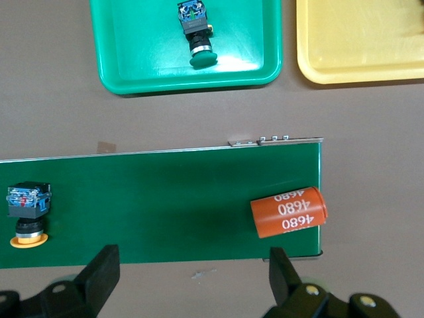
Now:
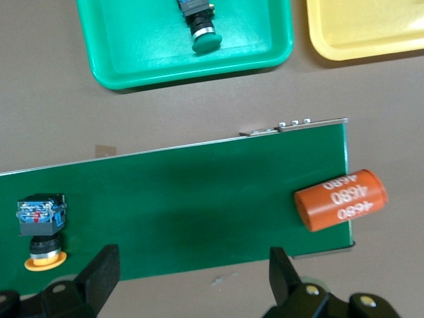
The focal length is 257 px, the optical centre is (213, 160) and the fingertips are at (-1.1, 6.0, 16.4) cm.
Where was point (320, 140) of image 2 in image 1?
[296, 155]
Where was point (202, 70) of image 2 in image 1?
[198, 83]
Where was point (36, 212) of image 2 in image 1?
[23, 198]
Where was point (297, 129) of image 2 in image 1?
[275, 144]
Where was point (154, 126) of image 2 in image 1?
[152, 129]
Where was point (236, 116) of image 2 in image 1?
[226, 126]
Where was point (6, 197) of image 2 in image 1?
[3, 181]
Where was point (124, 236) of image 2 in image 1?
[99, 226]
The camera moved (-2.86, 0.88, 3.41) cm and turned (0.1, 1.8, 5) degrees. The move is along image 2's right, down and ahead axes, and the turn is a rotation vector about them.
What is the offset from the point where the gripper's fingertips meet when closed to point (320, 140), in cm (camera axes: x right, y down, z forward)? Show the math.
In image 1: (296, 155)
Lens distortion: small
Corrected for the turn = (296, 155) rotated by (-0.1, -1.8, -5) degrees = (286, 149)
Parallax in x = 286 - 320 = -34 px
Pixels from centre = 286 - 213 = 73 px
Depth = (focal length * move right - pixels from centre * move ahead) / parallax = (257 * (-2.86) - 73 * 3.41) / (-34) = (-735.02 - 248.93) / (-34) = -983.95 / (-34) = 28.9 cm
Right of the camera = (x - centre x) * depth / focal length = (320 - 213) * 28.9 / 257 = 12.0 cm
Down from the camera = (y - centre y) * depth / focal length = (140 - 160) * 28.9 / 257 = -2.2 cm
From the fingertips = (right, down, depth) - fingertips = (12.0, -2.2, 28.9) - (-1.1, 6.0, 16.4) = (13.1, -8.2, 12.5) cm
Between the fingers? no
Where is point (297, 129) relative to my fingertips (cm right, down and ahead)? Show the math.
In image 1: (275, 144)
Lens distortion: small
Corrected for the turn = (275, 144) rotated by (-0.1, -1.8, -5) degrees = (265, 140)
Parallax in x = 265 - 297 = -32 px
Pixels from centre = 265 - 213 = 52 px
Depth = (focal length * move right - pixels from centre * move ahead) / parallax = (257 * (-2.86) - 52 * 3.41) / (-32) = (-735.02 - 177.32) / (-32) = -912.34 / (-32) = 28.5 cm
Right of the camera = (x - centre x) * depth / focal length = (297 - 213) * 28.5 / 257 = 9.3 cm
Down from the camera = (y - centre y) * depth / focal length = (129 - 160) * 28.5 / 257 = -3.4 cm
From the fingertips = (right, down, depth) - fingertips = (9.3, -3.4, 28.5) - (-1.1, 6.0, 16.4) = (10.4, -9.4, 12.1) cm
Between the fingers? no
